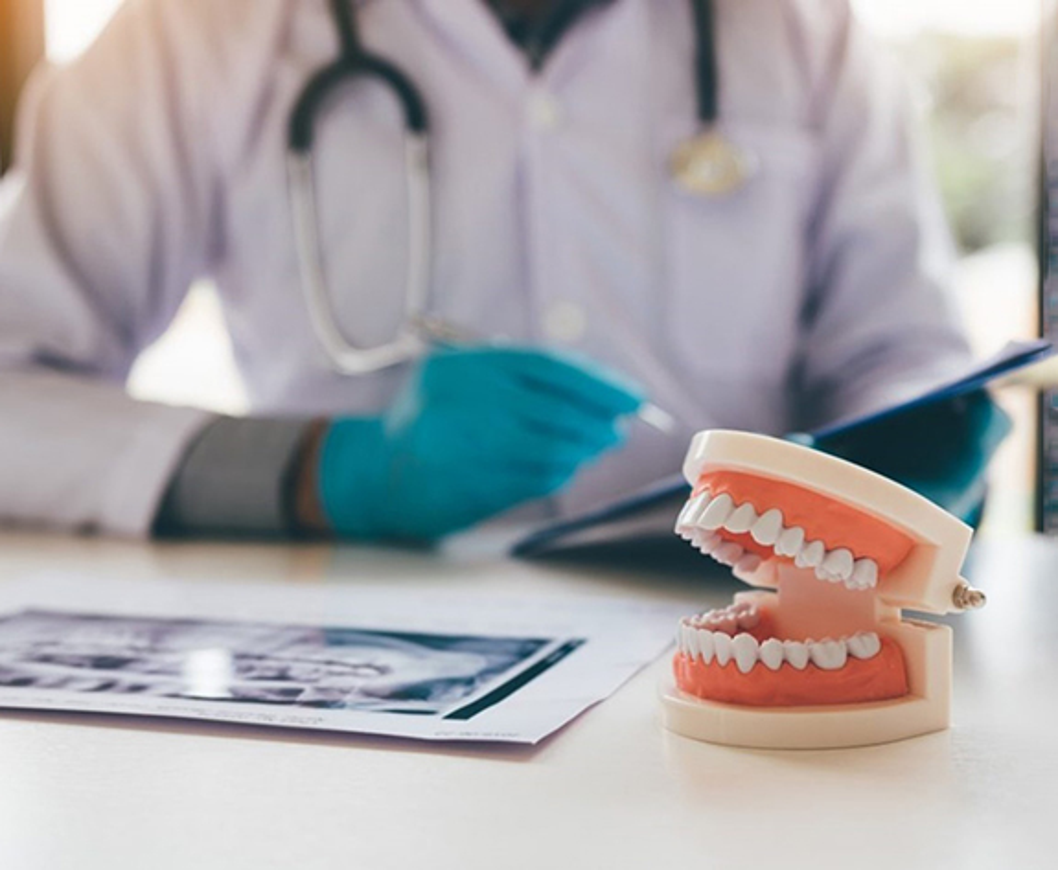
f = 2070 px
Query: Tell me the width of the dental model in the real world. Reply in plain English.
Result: In reality, the dental model is 8.1 cm wide.
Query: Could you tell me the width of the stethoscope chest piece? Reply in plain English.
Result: A gripper closing on the stethoscope chest piece needs an opening of about 4.7 cm.
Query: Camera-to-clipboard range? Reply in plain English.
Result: In this image, the depth of the clipboard is roughly 74.4 cm.
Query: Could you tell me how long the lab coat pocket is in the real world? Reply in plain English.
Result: The actual length of the lab coat pocket is close to 14.0 cm.
